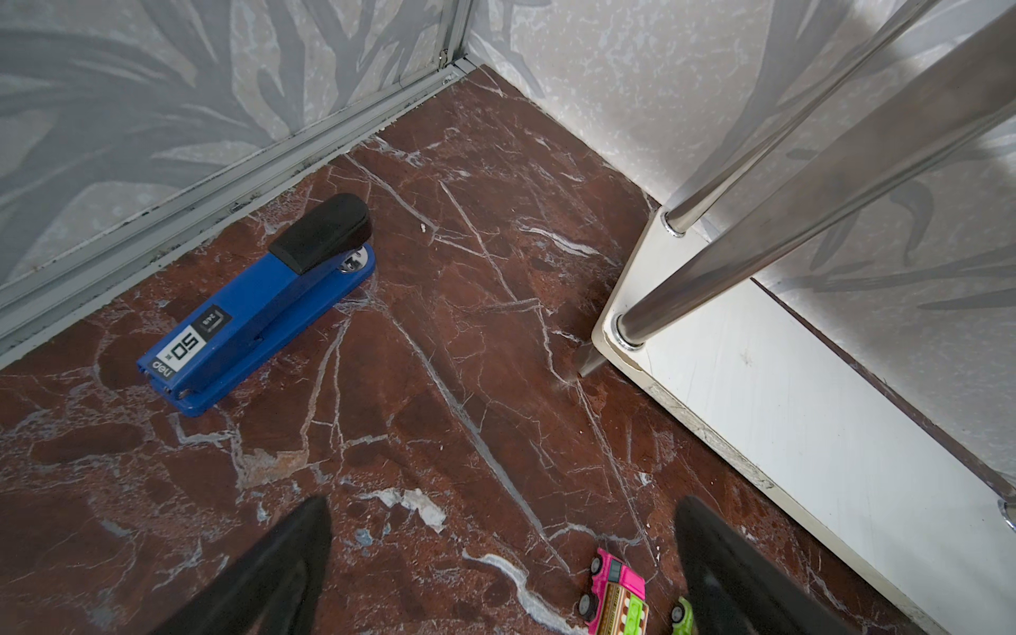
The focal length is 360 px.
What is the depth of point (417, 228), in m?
0.33
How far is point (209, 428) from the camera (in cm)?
20.4
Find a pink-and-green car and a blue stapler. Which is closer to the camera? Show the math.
Pink-and-green car: at (615, 594), depth ≈ 22.2 cm
Blue stapler: at (258, 308), depth ≈ 20.0 cm
Depths: 20.0 < 22.2
Closer to the camera: blue stapler
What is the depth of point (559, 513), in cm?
26.1
